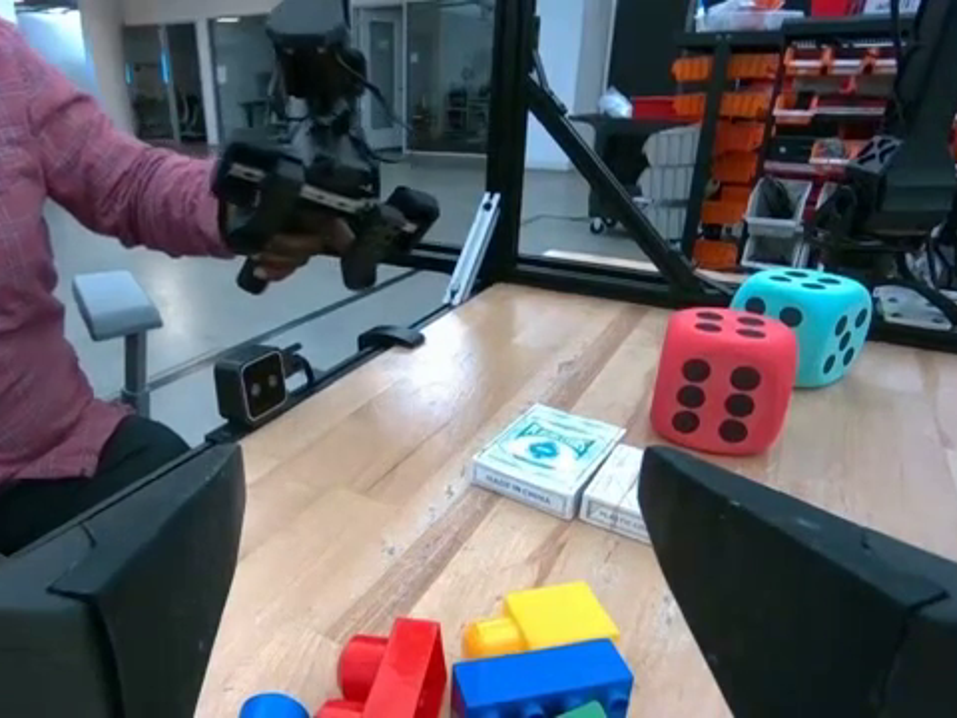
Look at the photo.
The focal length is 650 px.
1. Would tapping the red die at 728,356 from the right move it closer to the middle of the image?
yes
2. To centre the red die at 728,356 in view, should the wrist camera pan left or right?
right
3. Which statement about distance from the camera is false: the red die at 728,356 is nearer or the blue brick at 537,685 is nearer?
the red die is nearer
